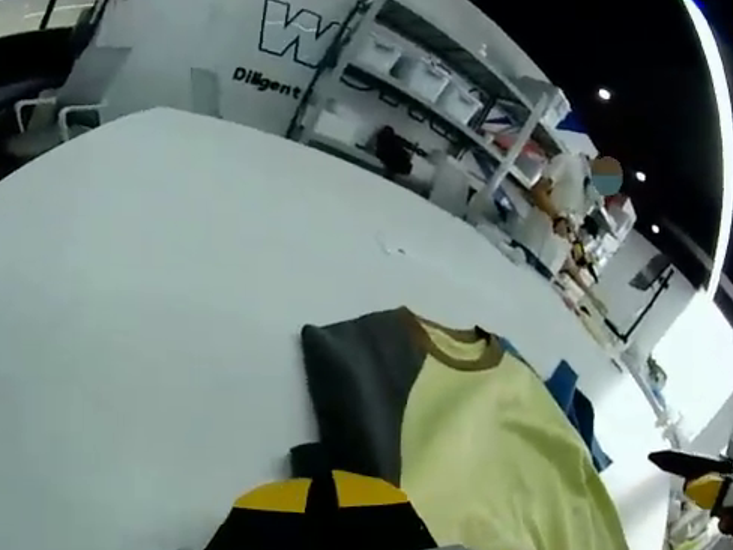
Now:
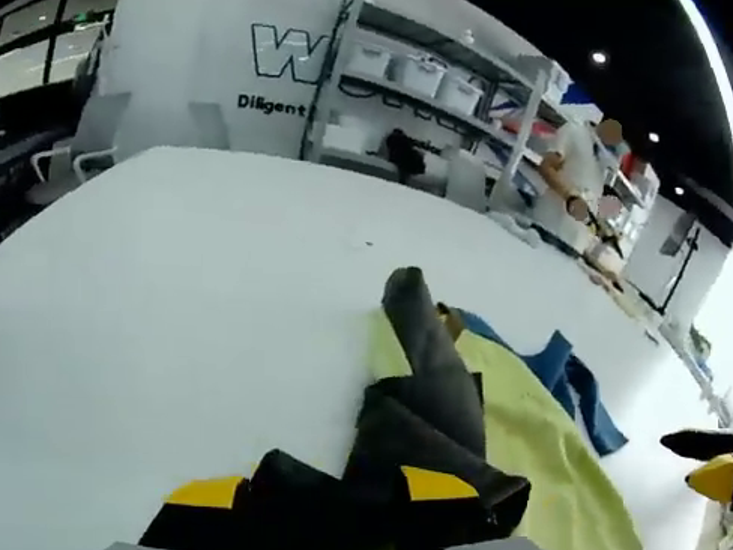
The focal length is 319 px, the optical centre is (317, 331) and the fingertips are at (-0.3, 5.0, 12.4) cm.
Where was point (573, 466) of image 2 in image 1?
[586, 483]
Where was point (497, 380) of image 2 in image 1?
[530, 404]
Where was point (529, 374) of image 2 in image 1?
[552, 400]
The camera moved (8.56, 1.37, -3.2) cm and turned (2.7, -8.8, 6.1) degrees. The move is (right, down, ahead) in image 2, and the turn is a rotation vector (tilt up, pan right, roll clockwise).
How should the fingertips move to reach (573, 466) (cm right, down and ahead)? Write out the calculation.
In image 1: (586, 483)
Lens distortion: too large to triangulate
Depth by eye ≈ 17.9 cm
Right of the camera ≈ 20.8 cm
Down from the camera ≈ 11.0 cm
Offset = (right, down, depth) - fingertips = (20.8, 11.0, 17.9) - (-0.3, 5.0, 12.4) = (21.1, 6.0, 5.5) cm
Between the fingers? no
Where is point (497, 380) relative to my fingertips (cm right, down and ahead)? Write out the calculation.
In image 1: (530, 404)
Lens distortion: too large to triangulate
Depth by eye ≈ 23.8 cm
Right of the camera ≈ 15.3 cm
Down from the camera ≈ 4.2 cm
Offset = (right, down, depth) - fingertips = (15.3, 4.2, 23.8) - (-0.3, 5.0, 12.4) = (15.6, -0.8, 11.4) cm
Between the fingers? no
